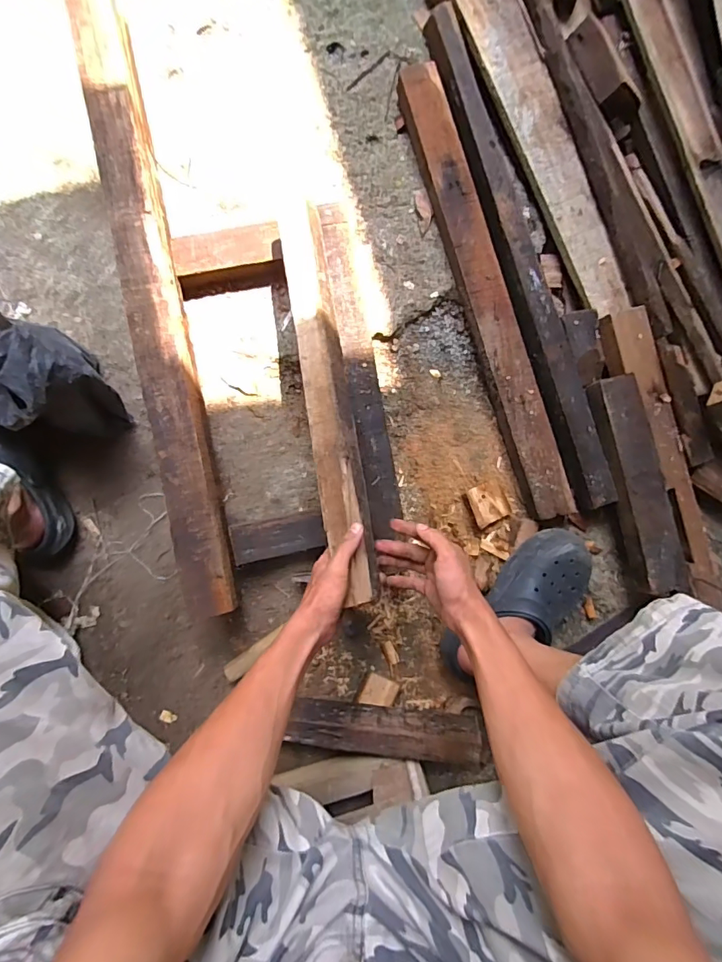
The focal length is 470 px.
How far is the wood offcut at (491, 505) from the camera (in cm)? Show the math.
Endpoints: (478, 484), (497, 522)
Actual size ≈ 6.8 cm
Size in pixels = sqrt((497 - 478)^2 + (522 - 484)^2) = 42 px
Distance from the camera = focal length * actual size / size in pixels = 470 * 6.8 / 42 = 76.1 cm
